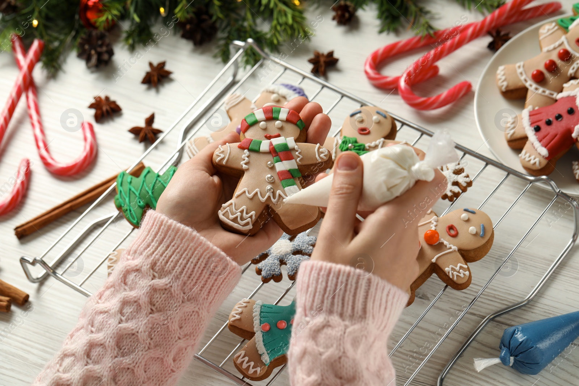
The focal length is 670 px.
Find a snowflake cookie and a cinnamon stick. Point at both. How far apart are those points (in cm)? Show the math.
Snowflake cookie: pixel (284, 256), depth ≈ 59.2 cm
Cinnamon stick: pixel (69, 205), depth ≈ 67.2 cm
Offset in the image plane ≈ 22.0 cm
Depth offset = 67.2 - 59.2 = 8.0 cm
Straight-line distance = √(offset in the image plane² + depth offset²) = √(22.0² + 8.0²) = 23.4 cm
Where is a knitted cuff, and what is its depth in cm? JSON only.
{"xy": [183, 258], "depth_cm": 49.6}
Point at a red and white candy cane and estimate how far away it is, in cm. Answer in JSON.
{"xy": [40, 129], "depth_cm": 72.0}
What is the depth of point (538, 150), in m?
0.610
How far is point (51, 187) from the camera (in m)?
0.699
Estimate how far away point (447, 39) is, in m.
0.719
